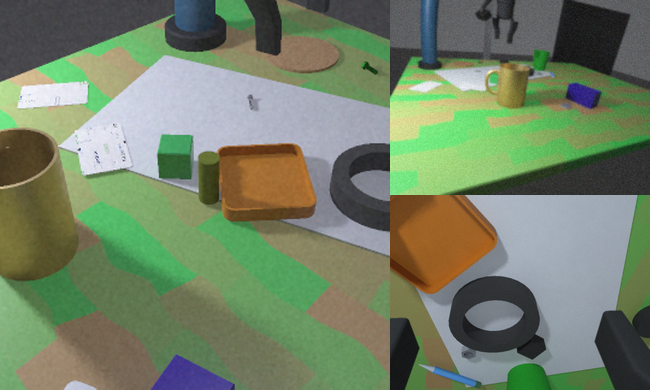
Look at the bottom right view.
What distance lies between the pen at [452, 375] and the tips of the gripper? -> 29.1 cm
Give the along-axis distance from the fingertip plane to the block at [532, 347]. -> 12.8 cm
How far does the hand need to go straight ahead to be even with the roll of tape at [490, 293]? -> 11.8 cm
